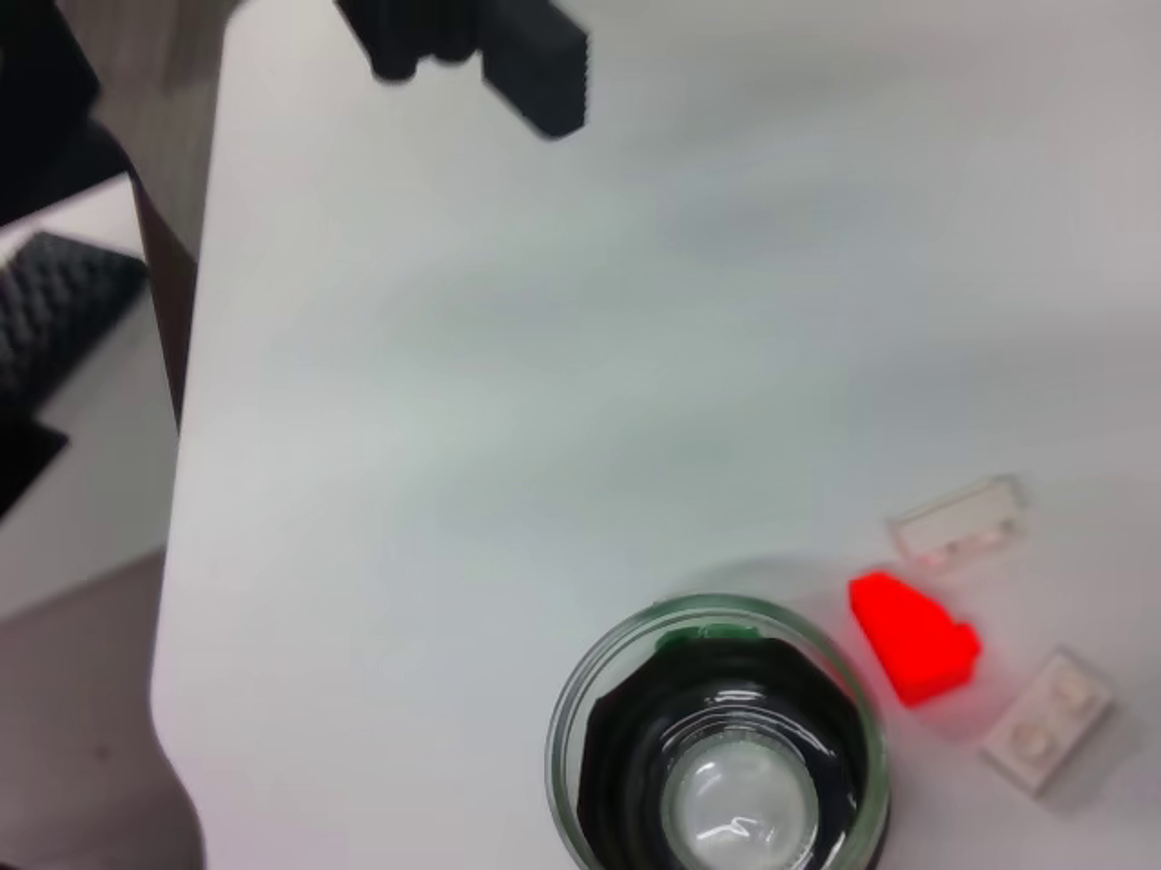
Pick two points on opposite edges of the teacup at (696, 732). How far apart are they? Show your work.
Real size: about 7.6 cm
Endpoints: (550, 732), (882, 732)
Size in the image = 882 - 550 = 332 px
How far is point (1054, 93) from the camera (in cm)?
39.2
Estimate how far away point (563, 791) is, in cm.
25.5
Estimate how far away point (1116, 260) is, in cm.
34.6
